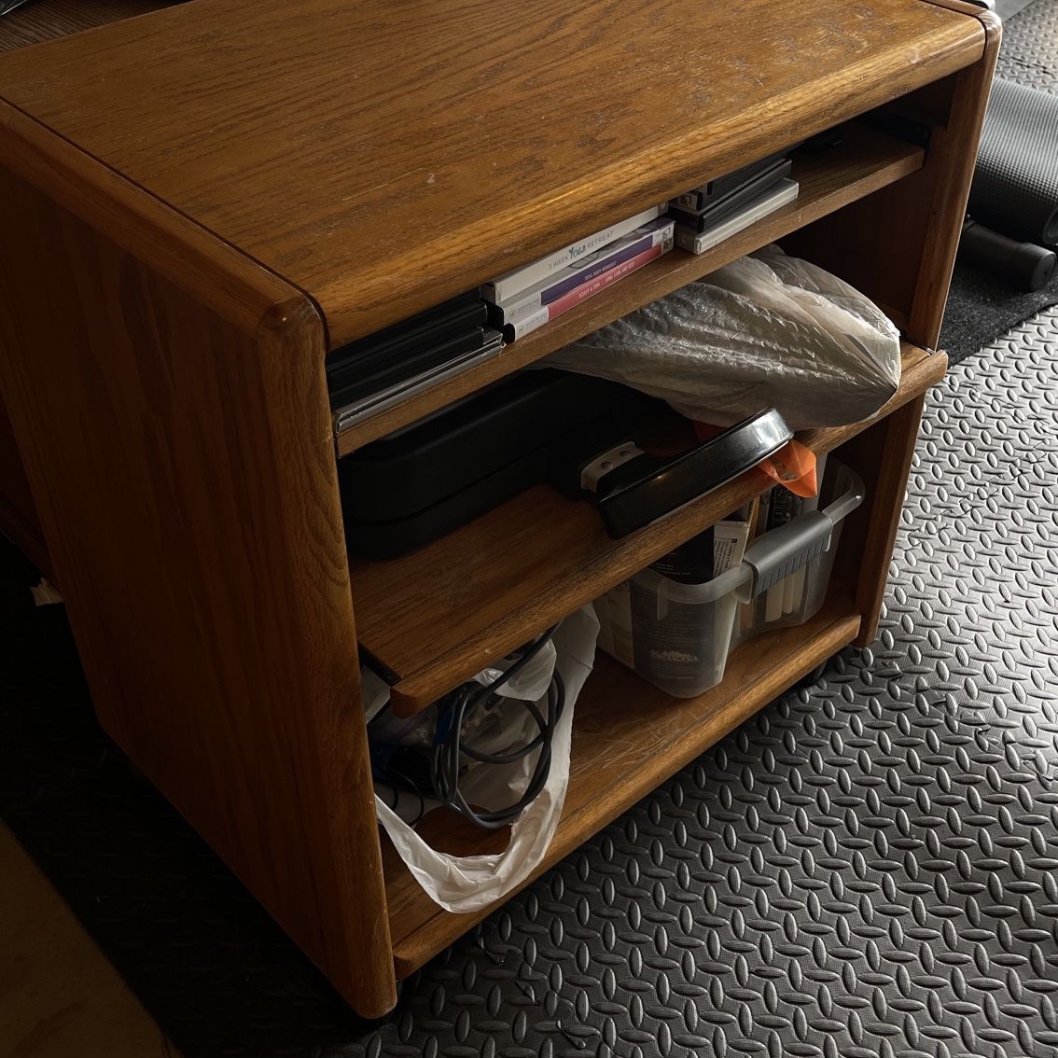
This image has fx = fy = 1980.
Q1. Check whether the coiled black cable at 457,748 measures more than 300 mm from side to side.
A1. nope

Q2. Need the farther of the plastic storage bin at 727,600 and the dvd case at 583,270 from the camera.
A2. the plastic storage bin

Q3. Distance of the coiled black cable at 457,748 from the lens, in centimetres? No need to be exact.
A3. approximately 182 cm

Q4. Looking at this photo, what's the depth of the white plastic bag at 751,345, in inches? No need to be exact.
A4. approximately 68 in

